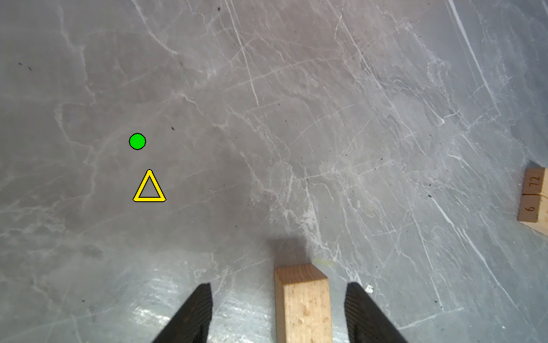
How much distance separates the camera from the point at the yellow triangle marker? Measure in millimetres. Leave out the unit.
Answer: 156
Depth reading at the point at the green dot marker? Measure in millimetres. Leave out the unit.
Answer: 156
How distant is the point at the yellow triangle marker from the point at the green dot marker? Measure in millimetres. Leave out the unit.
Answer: 29
